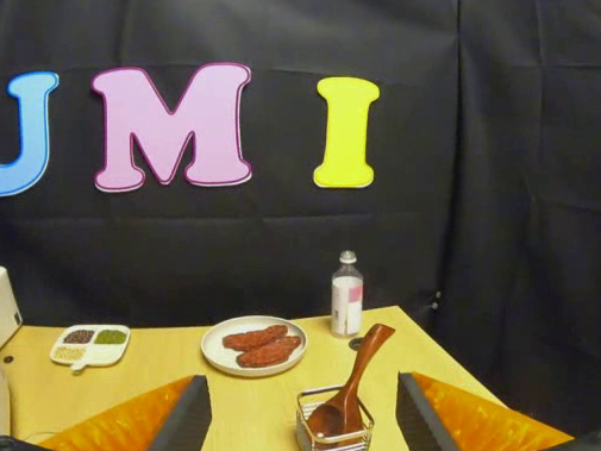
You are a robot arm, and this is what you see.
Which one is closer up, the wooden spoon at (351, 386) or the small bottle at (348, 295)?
wooden spoon
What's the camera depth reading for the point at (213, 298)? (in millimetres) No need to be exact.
909
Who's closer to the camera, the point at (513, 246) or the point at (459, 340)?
point at (513, 246)
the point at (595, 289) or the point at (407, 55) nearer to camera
point at (595, 289)
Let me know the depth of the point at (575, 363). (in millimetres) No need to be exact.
711
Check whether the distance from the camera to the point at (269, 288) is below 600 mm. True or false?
false
